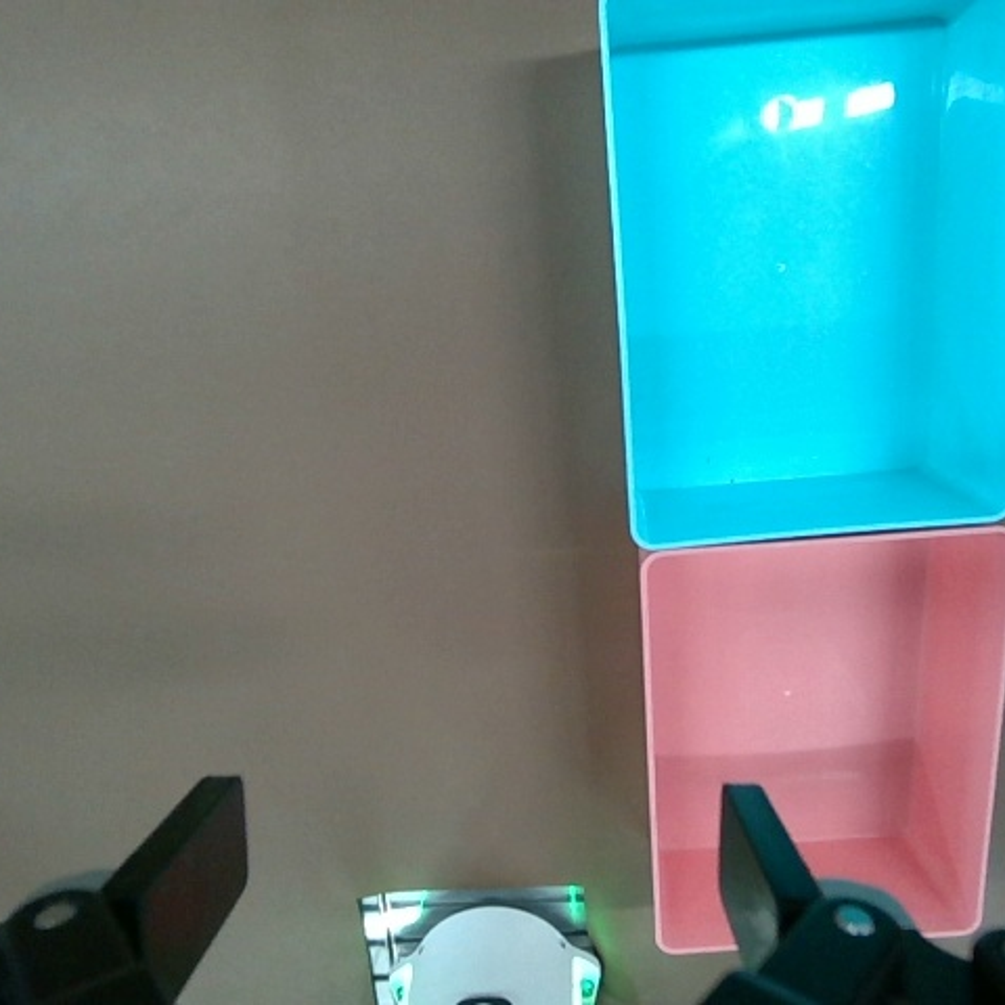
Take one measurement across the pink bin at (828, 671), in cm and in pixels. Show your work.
Real size: about 25.7 cm
Edge pixels: (650, 748), (999, 733)
Apparent size = sqrt((999 - 650)^2 + (748 - 733)^2) = 349 px
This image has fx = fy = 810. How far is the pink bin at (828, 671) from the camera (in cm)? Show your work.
Depth = focal length * real size / apparent size = 810 * 25.7 / 349 = 59.6 cm
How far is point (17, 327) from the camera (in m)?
0.571
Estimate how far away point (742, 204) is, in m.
0.551
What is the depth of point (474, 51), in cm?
52.4
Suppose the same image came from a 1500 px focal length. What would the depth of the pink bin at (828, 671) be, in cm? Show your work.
Depth = focal length * real size / apparent size = 1500 * 25.7 / 349 = 110.5 cm
